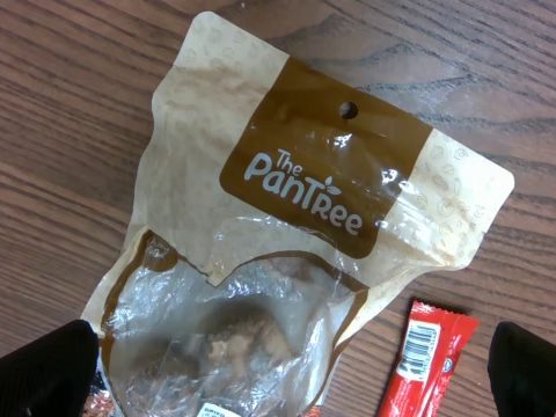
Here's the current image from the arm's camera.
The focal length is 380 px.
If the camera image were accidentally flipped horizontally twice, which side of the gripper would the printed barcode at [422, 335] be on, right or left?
right
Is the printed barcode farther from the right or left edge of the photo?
left
